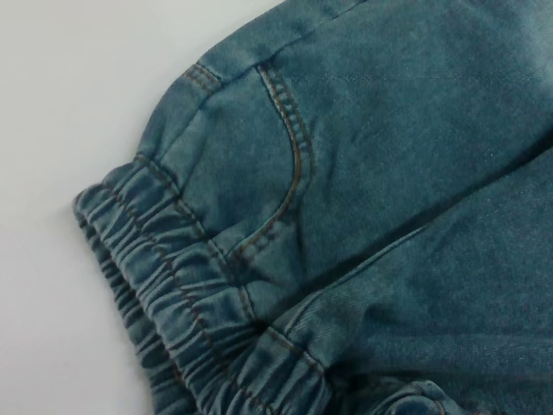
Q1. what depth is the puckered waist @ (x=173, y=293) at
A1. Roughly 23.5 centimetres.

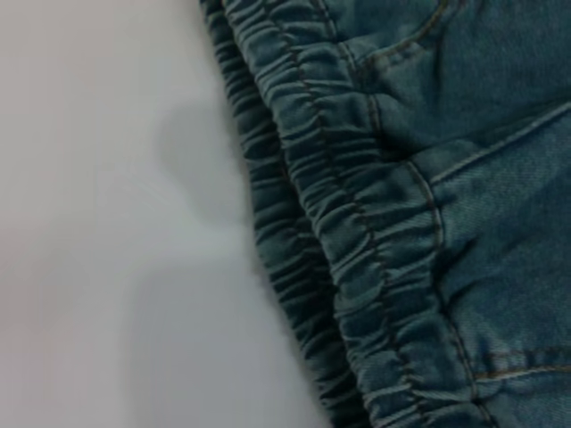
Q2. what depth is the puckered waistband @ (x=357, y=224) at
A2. Roughly 20.4 centimetres.

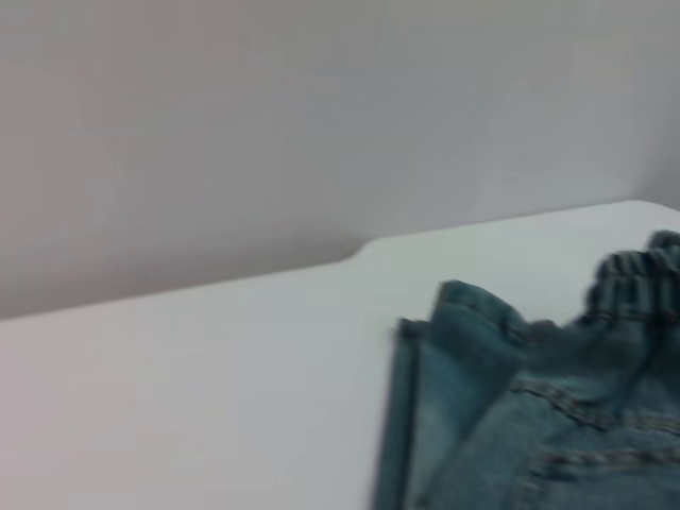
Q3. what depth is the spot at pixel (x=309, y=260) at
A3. Roughly 46.0 centimetres.

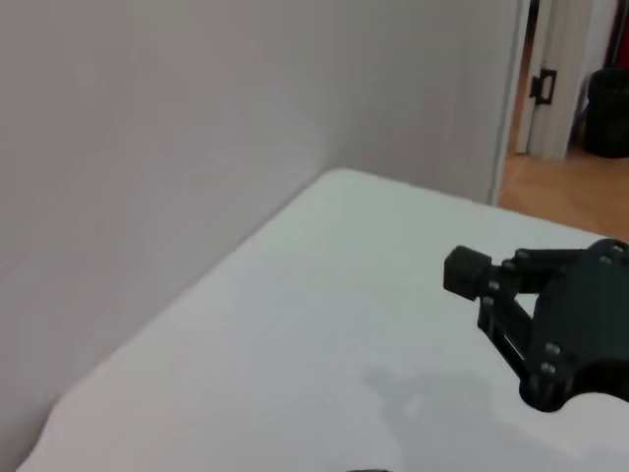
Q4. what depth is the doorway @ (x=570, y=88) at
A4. Roughly 202.8 centimetres.

